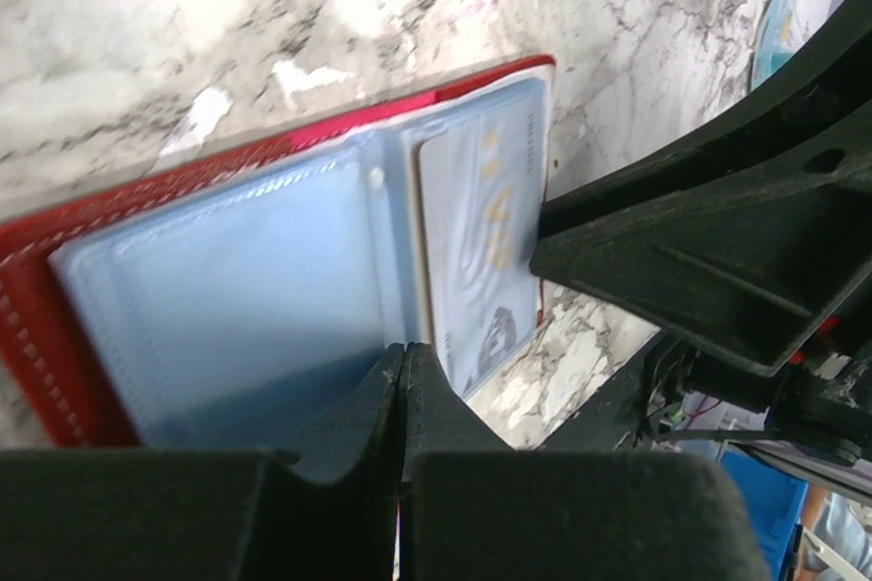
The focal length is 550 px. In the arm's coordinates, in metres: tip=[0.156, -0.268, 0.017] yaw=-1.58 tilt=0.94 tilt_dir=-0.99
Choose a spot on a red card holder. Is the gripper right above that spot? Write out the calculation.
Red card holder: pixel (8, 282)
Going straight down, the gripper lands at: (380, 342)
Error right in the picture ≈ -0.078 m
Error up in the picture ≈ 0.044 m
Picture right, in the arm's axes = (cos(yaw), sin(yaw)) = (cos(-1.58), sin(-1.58)) = (-0.009, -1.000)
Picture up, in the arm's axes = (-sin(yaw), cos(yaw)) = (1.000, -0.009)
Move = error right · picture right + error up · picture up = -0.078 · (-0.009, -1.000) + 0.044 · (1.000, -0.009) = (0.045, 0.078) m
New position = tip + move = (0.156, -0.268) + (0.045, 0.078) = (0.201, -0.190) m
Distance to move = √(0.045² + 0.078²) = 0.090 m
Lined up (within 0.02 m)? 0.090 ≥ 0.02, so no
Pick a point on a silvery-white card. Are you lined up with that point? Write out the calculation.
Silvery-white card: pixel (481, 167)
Going straight down, the gripper lands at: (380, 342)
Error right in the picture ≈ 0.031 m
Error up in the picture ≈ 0.046 m
Picture right, in the arm's axes = (cos(yaw), sin(yaw)) = (cos(-1.58), sin(-1.58)) = (-0.009, -1.000)
Picture up, in the arm's axes = (-sin(yaw), cos(yaw)) = (1.000, -0.009)
Move = error right · picture right + error up · picture up = 0.031 · (-0.009, -1.000) + 0.046 · (1.000, -0.009) = (0.046, -0.031) m
New position = tip + move = (0.156, -0.268) + (0.046, -0.031) = (0.202, -0.299) m
Distance to move = √(0.046² + (-0.031)²) = 0.055 m
Lined up (within 0.02 m)? 0.055 ≥ 0.02, so no
